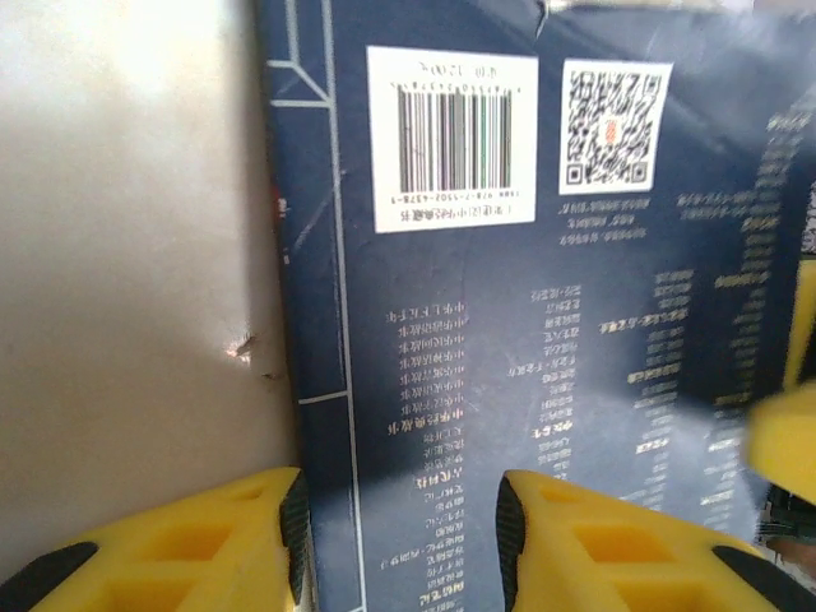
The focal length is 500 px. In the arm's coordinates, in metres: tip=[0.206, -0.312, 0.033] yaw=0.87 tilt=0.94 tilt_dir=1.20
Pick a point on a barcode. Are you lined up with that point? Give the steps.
Barcode: at (453, 139)
Spot straight below the gripper: (396, 490)
Offset right in the picture: about 0.008 m
Offset up in the picture: about 0.064 m
Picture right, in the arm's axes = (cos(yaw), sin(yaw)) = (cos(0.87), sin(0.87)) = (0.645, 0.764)
Picture up, in the arm's axes = (-sin(yaw), cos(yaw)) = (-0.764, 0.645)
Move = offset right * picture right + offset up * picture up = 0.008 * (0.645, 0.764) + 0.064 * (-0.764, 0.645) = (-0.044, 0.047) m
New position = tip + move = (0.206, -0.312) + (-0.044, 0.047) = (0.162, -0.265) m
Length of the move = sqrt((-0.044)^2 + 0.047^2) = 0.064 m
Lined up (within 0.02 m)? 0.064 >= 0.02, so no
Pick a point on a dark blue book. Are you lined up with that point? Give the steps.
Dark blue book: at (536, 358)
Spot straight below the gripper: (396, 490)
Offset right in the picture: about 0.027 m
Offset up in the picture: about 0.022 m
Picture right, in the arm's axes = (cos(yaw), sin(yaw)) = (cos(0.87), sin(0.87)) = (0.645, 0.764)
Picture up, in the arm's axes = (-sin(yaw), cos(yaw)) = (-0.764, 0.645)
Move = offset right * picture right + offset up * picture up = 0.027 * (0.645, 0.764) + 0.022 * (-0.764, 0.645) = (0.001, 0.035) m
New position = tip + move = (0.206, -0.312) + (0.001, 0.035) = (0.207, -0.277) m
Length of the move = sqrt(0.001^2 + 0.035^2) = 0.035 m
Lined up (within 0.02 m)? 0.035 >= 0.02, so no
